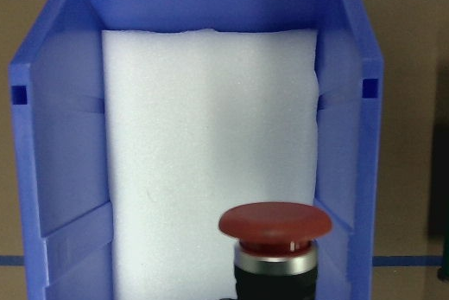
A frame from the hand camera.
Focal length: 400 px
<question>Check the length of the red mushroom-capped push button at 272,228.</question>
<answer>4.1 cm</answer>
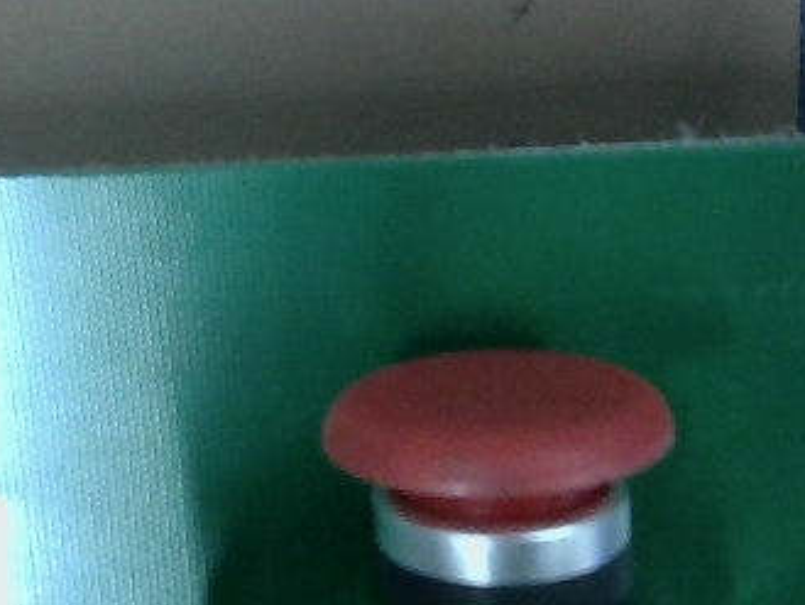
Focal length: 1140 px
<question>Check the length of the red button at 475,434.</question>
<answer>4.2 cm</answer>
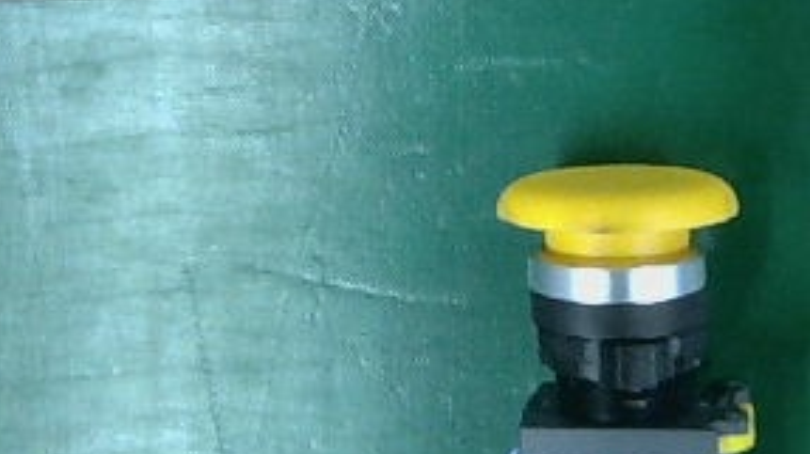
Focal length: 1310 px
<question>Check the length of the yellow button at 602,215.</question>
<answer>4.0 cm</answer>
